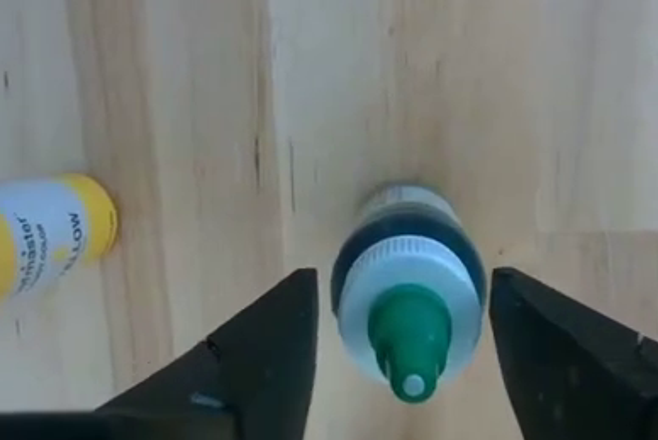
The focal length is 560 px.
**Placing cropped thumbnails of the yellow-labelled orange bottle @ 2,235 and the workstation @ 609,65 side by side in their original left-to-right order, which would be at the left end, the yellow-labelled orange bottle @ 2,235 or the workstation @ 609,65?**
the yellow-labelled orange bottle

**From the camera's perspective, is 'to the left of the yellow-labelled orange bottle @ 2,235' a wrong description of where the workstation @ 609,65 is?**
yes

**After a quarter turn clockwise of the image, which of the workstation @ 609,65 or the yellow-labelled orange bottle @ 2,235 lies closer to the left edge?**
the yellow-labelled orange bottle

